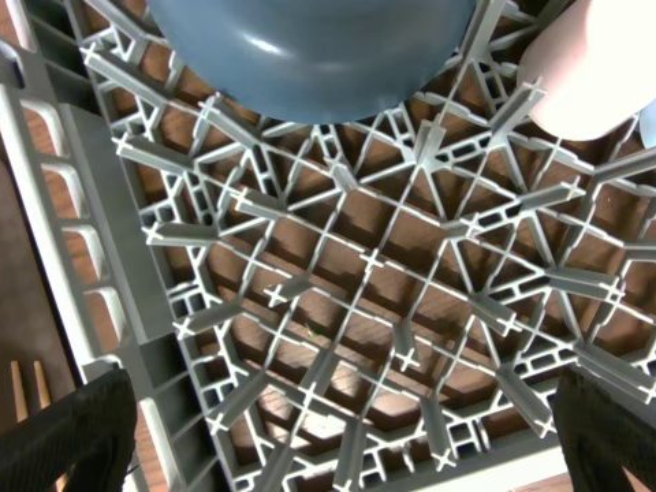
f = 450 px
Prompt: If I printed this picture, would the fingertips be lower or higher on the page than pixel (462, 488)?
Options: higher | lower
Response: higher

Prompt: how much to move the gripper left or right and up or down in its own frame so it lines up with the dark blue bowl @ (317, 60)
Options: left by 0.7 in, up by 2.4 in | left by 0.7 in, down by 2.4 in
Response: left by 0.7 in, up by 2.4 in

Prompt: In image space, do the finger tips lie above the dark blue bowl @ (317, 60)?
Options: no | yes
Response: no

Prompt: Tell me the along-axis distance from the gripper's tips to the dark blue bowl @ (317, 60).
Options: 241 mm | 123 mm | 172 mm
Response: 172 mm

